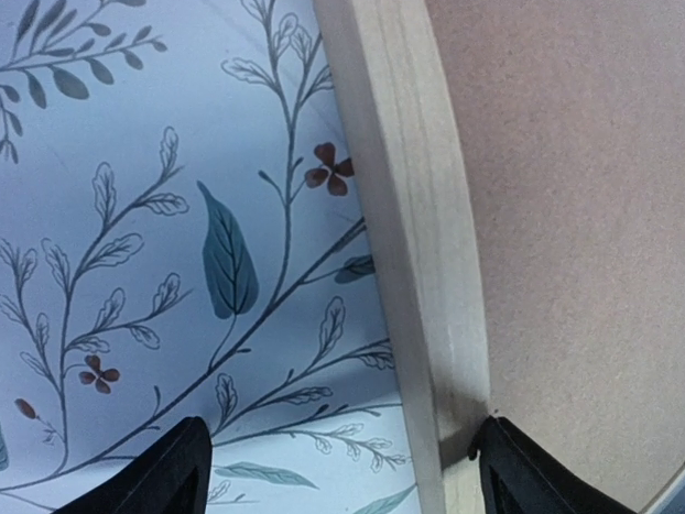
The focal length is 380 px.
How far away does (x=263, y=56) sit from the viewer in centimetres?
8.6

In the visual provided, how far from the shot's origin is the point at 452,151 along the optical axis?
81mm

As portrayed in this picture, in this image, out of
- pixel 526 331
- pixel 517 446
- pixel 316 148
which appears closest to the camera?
pixel 517 446

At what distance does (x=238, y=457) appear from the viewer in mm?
103

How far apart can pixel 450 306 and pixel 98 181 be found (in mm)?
93

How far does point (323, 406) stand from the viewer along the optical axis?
108mm

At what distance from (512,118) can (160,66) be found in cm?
10.1

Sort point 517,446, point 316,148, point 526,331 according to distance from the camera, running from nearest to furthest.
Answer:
point 517,446 → point 316,148 → point 526,331

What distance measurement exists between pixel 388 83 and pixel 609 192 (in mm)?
100

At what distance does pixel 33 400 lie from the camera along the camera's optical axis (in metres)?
0.082

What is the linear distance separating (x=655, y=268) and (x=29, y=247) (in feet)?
0.760

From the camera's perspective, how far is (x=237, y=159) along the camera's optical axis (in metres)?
0.089

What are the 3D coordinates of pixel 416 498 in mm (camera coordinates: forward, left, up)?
(127, -30, -96)

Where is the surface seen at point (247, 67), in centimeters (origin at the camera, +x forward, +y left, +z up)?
(8.5, 2.4, 4.8)

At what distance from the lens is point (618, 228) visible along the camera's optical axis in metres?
0.119

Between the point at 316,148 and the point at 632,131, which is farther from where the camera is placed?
the point at 632,131

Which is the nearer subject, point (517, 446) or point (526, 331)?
point (517, 446)

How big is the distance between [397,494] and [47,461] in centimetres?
12.7

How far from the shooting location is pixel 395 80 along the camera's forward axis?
0.075 metres

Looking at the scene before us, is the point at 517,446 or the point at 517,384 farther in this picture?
the point at 517,384

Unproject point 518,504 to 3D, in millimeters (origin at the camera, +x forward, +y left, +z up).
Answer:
(73, -44, -62)

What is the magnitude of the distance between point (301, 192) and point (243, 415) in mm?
66

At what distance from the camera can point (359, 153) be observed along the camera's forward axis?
9.0cm
